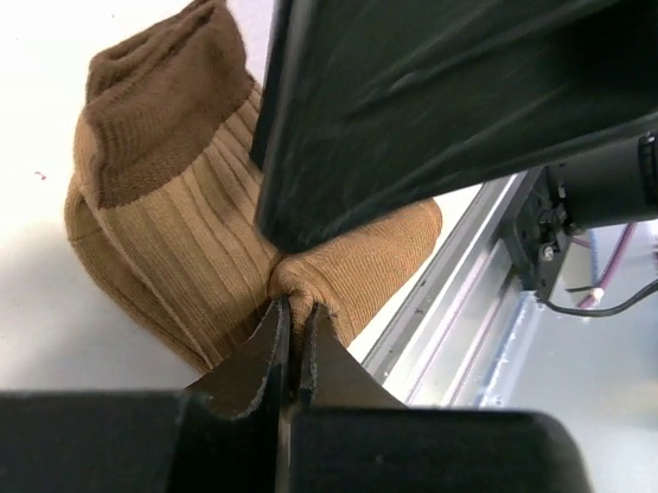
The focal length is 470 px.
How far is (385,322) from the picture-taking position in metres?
0.21

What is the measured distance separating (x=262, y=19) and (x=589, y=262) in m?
0.37

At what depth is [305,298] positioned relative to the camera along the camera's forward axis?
137 mm

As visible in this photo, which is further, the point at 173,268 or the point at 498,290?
the point at 498,290

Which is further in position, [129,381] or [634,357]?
[634,357]

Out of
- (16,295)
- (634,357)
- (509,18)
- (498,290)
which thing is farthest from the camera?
(634,357)

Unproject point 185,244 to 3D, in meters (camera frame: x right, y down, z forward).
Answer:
(-0.039, 0.000, 0.126)

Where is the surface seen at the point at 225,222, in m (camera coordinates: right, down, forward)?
(-0.030, -0.007, 0.134)

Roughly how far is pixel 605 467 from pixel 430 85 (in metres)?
0.43

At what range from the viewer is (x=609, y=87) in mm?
78

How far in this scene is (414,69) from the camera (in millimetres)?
76

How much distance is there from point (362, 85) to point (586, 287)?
15.65 inches

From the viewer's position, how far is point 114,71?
0.383ft

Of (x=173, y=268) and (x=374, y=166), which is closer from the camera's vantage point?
(x=374, y=166)

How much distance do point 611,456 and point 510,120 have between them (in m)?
0.43

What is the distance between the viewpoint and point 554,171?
342 millimetres

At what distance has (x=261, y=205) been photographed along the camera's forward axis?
0.09 meters

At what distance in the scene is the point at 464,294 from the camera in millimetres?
262

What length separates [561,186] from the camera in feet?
1.11

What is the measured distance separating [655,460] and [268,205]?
1.928 feet

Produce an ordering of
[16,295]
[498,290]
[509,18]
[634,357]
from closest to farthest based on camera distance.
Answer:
[509,18] → [16,295] → [498,290] → [634,357]

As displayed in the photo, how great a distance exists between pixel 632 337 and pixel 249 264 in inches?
19.59

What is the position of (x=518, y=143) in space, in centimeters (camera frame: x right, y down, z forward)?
(3.4, -1.8, 8.4)
